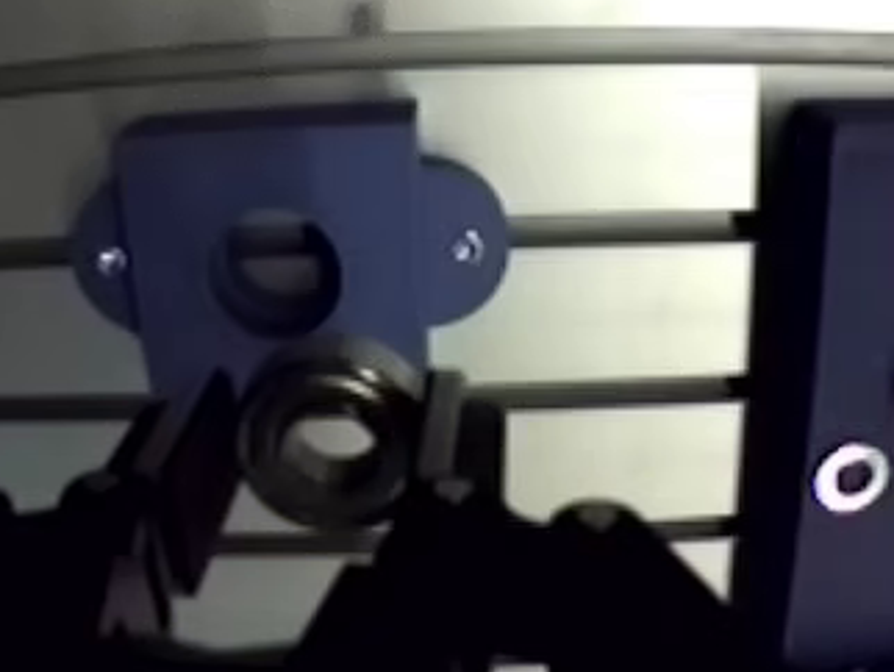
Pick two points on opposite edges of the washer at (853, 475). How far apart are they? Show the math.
True size ≈ 2.4 cm
Edges: (823, 506), (878, 451)
Size in pixels = √((878 − 823)² + (506 − 451)²) = 78 px
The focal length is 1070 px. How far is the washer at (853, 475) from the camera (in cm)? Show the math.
Depth = focal length × true size ÷ size in pixels = 1070 × 2.4 ÷ 78 = 32.9 cm
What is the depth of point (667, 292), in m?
0.294
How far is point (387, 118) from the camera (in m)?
0.254
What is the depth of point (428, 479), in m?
0.137
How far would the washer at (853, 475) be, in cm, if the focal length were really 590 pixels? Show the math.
Depth = focal length × true size ÷ size in pixels = 590 × 2.4 ÷ 78 = 18.2 cm
